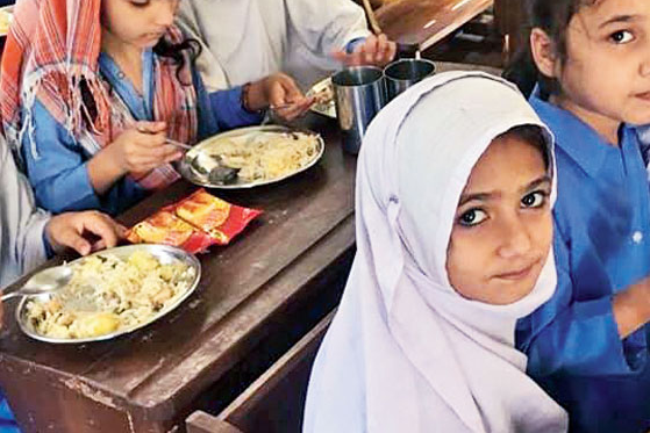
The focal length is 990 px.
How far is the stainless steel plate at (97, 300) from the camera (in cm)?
159.4
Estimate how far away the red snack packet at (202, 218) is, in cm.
175.4
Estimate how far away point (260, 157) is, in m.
2.04
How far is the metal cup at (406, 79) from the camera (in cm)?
199.8
